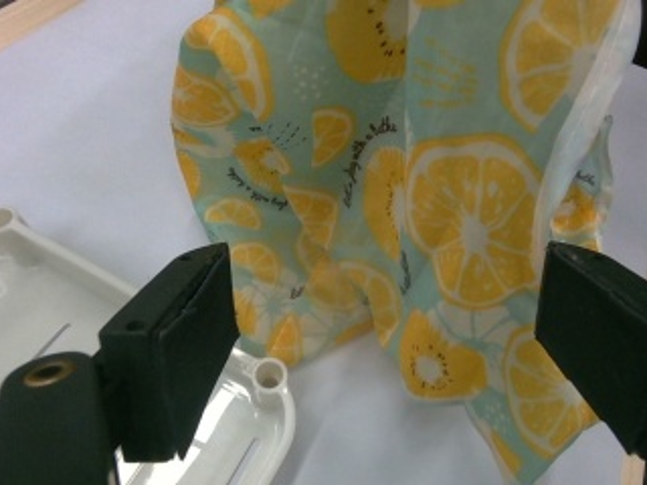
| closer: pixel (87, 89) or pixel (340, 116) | pixel (340, 116) |
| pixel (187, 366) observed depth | 7.5 cm |
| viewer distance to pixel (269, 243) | 24.6 cm |
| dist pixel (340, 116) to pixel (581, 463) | 22.1 cm |
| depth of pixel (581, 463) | 22.7 cm |
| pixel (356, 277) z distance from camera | 20.3 cm |
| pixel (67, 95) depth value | 33.1 cm |
